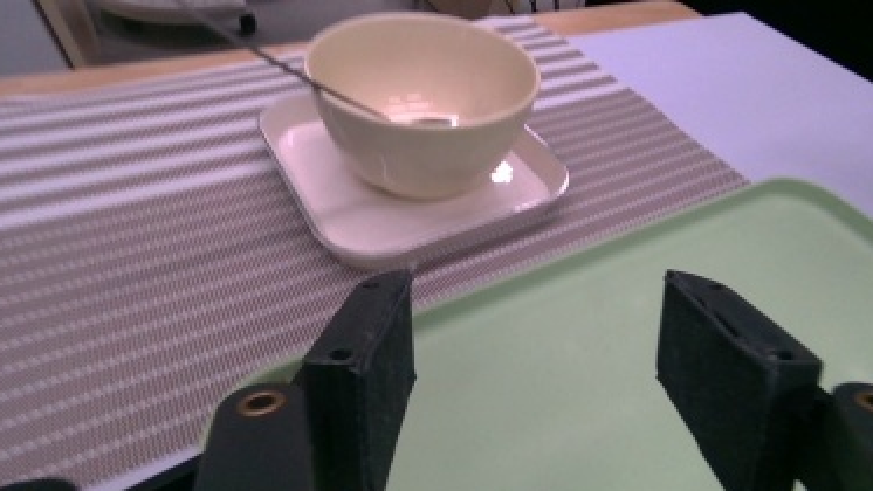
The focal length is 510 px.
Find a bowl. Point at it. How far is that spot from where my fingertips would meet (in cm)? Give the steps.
Where the fingertips would meet: pixel (528, 314), depth ≈ 11.4 cm
Bowl: pixel (427, 66), depth ≈ 31.0 cm
Forward = object depth − fingertip depth = 31.0 − 11.4 = 19.6 cm
Right of the fingertips ≈ -4.5 cm
Down from the fingertips ≈ -13.9 cm
Distance = √(forward² + right² + down²) = √(19.6² + (-4.5)² + (-13.9)²) = 24.4 cm
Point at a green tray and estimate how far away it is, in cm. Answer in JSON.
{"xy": [551, 471], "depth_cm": 19.7}
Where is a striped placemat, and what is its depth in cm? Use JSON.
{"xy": [169, 286], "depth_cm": 23.4}
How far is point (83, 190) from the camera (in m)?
0.269
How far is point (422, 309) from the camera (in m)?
0.230
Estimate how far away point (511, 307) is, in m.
0.248
